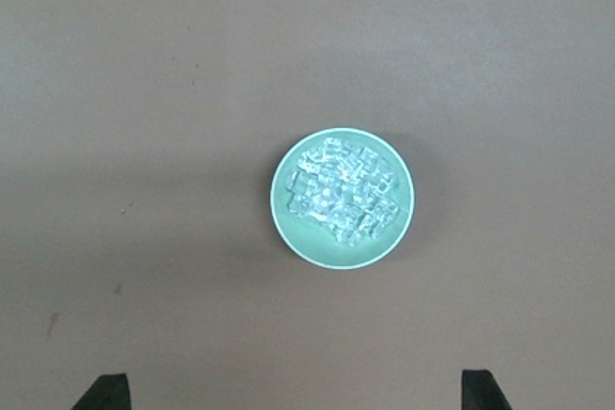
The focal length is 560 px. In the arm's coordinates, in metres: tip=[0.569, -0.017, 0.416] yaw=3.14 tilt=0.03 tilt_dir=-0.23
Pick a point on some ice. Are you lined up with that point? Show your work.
Ice: at (343, 197)
Spot straight below the gripper: (331, 193)
Error right in the picture: about 0.012 m
Error up in the picture: about -0.004 m
Picture right, in the arm's axes = (cos(yaw), sin(yaw)) = (cos(3.14), sin(3.14)) = (-1.000, 0.002)
Picture up, in the arm's axes = (-sin(yaw), cos(yaw)) = (-0.002, -1.000)
Move = error right * picture right + error up * picture up = 0.012 * (-1.000, 0.002) + (-0.004) * (-0.002, -1.000) = (-0.012, 0.004) m
Goal = tip + move = (0.569, -0.017) + (-0.012, 0.004) = (0.557, -0.013) m
Length of the move = sqrt((-0.012)^2 + 0.004^2) = 0.013 m
Lined up (within 0.02 m)? 0.013 < 0.02, so yes
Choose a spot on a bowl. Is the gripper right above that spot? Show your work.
Bowl: at (282, 223)
Spot straight below the gripper: (331, 193)
Error right in the picture: about -0.047 m
Error up in the picture: about -0.026 m
Picture right, in the arm's axes = (cos(yaw), sin(yaw)) = (cos(3.14), sin(3.14)) = (-1.000, 0.002)
Picture up, in the arm's axes = (-sin(yaw), cos(yaw)) = (-0.002, -1.000)
Move = error right * picture right + error up * picture up = -0.047 * (-1.000, 0.002) + (-0.026) * (-0.002, -1.000) = (0.047, 0.026) m
Goal = tip + move = (0.569, -0.017) + (0.047, 0.026) = (0.616, 0.009) m
Length of the move = sqrt(0.047^2 + 0.026^2) = 0.054 m
Lined up (within 0.02 m)? 0.054 >= 0.02, so no
